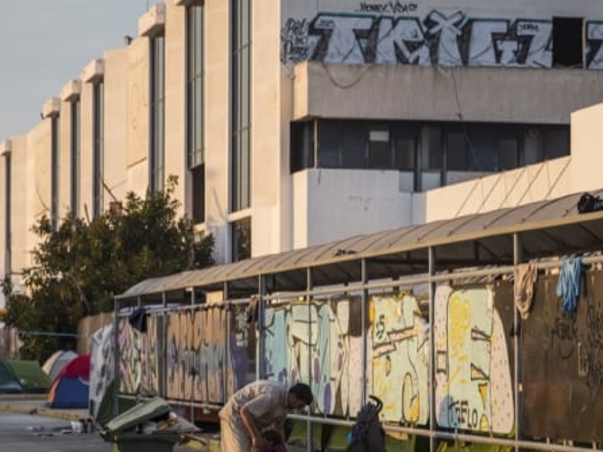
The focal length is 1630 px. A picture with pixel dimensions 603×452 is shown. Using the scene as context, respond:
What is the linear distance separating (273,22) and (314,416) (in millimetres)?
29578

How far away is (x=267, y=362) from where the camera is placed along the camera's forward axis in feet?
83.6

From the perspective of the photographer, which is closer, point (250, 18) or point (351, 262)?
point (351, 262)

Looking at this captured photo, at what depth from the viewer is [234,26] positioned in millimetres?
56333

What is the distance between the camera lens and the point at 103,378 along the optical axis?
35.5 metres

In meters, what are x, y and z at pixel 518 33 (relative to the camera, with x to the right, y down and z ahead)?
(6.96, -6.18, 52.56)

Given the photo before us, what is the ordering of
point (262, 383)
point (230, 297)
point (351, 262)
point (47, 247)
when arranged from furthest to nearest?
1. point (47, 247)
2. point (230, 297)
3. point (351, 262)
4. point (262, 383)

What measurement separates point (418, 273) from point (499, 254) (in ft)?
13.6

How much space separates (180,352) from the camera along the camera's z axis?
31343 millimetres

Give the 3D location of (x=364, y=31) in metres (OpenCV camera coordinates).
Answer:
(1.99, -6.11, 51.55)

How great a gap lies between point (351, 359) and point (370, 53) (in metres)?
30.6

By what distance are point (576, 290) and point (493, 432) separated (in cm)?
261

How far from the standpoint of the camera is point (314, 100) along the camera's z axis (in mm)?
49874

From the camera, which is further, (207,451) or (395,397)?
(207,451)

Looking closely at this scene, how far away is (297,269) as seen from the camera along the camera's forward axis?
82.1 ft

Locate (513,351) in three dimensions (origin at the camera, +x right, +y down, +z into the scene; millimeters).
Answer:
(2222, 1316, 17092)

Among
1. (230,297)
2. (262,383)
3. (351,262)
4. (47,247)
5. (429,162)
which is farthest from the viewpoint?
(47,247)

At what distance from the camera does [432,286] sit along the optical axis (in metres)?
19.0

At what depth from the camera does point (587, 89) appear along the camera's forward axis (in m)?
52.5

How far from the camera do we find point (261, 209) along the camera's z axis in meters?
52.6

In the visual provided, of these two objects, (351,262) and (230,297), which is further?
(230,297)

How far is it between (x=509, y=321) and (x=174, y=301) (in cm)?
2179

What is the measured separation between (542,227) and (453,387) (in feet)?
11.1
